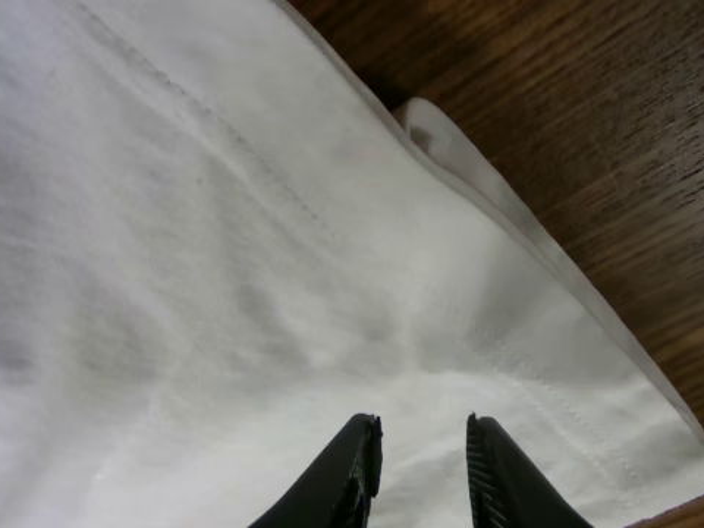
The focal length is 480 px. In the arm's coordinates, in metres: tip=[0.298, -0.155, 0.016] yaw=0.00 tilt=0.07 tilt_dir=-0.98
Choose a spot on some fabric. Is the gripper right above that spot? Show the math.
Fabric: pixel (241, 283)
Spot straight below the gripper: (419, 358)
Offset right in the picture ≈ -0.040 m
Offset up in the picture ≈ 0.021 m
Picture right, in the arm's axes = (cos(yaw), sin(yaw)) = (cos(0.00), sin(0.00)) = (1.000, 0.000)
Picture up, in the arm's axes = (-sin(yaw), cos(yaw)) = (0.000, 1.000)
Move = offset right × picture right + offset up × picture up = -0.040 × (1.000, 0.000) + 0.021 × (0.000, 1.000) = (-0.040, 0.021) m
New position = tip + move = (0.298, -0.155) + (-0.040, 0.021) = (0.258, -0.134) m
Length of the move = √((-0.040)² + 0.021²) = 0.045 m
Lined up (within 0.02 m)? 0.045 ≥ 0.02, so no
